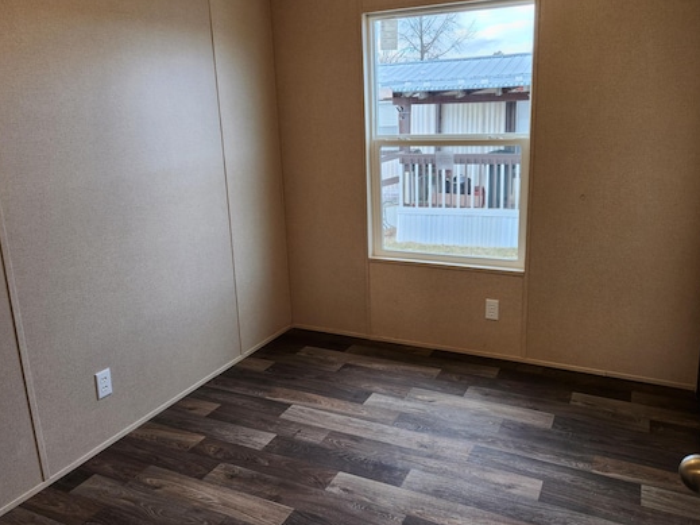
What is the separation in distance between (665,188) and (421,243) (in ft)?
4.56

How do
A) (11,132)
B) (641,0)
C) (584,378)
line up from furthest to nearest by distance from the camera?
(584,378) > (641,0) > (11,132)

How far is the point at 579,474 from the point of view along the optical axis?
221 centimetres

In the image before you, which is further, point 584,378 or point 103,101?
point 584,378

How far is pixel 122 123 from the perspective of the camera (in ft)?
8.07

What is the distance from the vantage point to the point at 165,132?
269cm

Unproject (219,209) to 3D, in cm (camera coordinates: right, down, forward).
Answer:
(-73, -30, 310)

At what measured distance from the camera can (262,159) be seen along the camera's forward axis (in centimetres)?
341

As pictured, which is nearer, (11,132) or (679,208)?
(11,132)

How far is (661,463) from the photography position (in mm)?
2243

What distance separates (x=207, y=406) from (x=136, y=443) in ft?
1.30

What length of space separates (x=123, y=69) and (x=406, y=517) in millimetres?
2207

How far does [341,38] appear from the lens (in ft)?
10.5

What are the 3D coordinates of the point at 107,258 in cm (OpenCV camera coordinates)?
(-107, -2, 247)

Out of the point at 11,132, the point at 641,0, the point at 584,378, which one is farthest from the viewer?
the point at 584,378

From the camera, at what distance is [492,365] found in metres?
3.19

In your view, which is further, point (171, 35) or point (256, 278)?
point (256, 278)

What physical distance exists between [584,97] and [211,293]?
2241 millimetres

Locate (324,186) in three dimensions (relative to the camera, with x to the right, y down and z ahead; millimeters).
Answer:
(-162, -484, 3485)

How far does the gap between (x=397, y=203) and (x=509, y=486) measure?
5.97 ft

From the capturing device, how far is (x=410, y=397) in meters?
2.88

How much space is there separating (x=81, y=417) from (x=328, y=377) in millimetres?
1258

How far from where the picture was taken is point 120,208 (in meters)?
2.50
